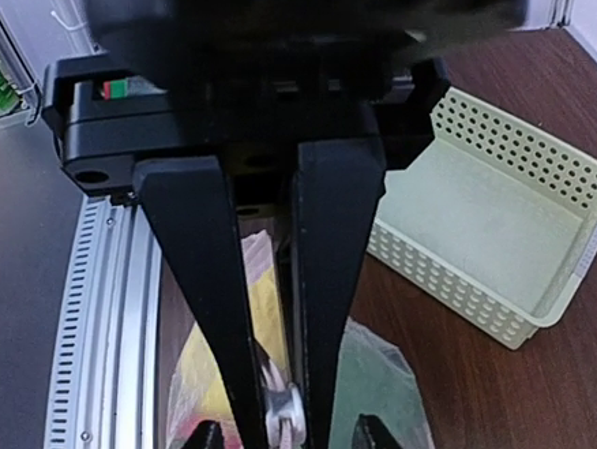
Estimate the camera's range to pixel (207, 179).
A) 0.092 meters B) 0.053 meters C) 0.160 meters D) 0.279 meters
A
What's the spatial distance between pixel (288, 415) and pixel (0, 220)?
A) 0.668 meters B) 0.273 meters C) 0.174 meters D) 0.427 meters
A
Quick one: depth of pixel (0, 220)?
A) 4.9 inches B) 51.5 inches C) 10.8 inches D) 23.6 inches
D
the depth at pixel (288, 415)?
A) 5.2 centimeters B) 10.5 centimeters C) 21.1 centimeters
B
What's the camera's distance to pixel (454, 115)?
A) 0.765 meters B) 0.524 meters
B
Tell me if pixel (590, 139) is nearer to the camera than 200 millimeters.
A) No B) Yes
A
